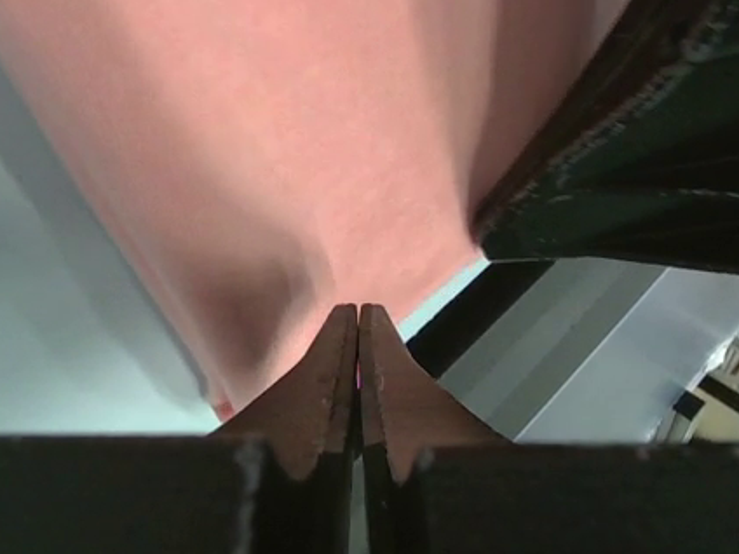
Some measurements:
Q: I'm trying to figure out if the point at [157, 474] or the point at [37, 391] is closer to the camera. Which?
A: point at [157, 474]
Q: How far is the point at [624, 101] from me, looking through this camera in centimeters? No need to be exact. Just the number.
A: 14
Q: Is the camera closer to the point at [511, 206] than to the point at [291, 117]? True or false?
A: False
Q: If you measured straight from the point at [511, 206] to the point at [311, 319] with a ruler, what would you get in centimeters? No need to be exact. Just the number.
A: 6
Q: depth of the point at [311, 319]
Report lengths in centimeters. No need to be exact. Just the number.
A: 17
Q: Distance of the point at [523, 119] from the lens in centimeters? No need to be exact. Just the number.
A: 19
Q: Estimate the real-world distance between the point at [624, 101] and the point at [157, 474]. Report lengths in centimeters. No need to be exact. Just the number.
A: 13
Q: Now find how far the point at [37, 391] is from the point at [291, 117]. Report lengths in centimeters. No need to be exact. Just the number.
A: 7
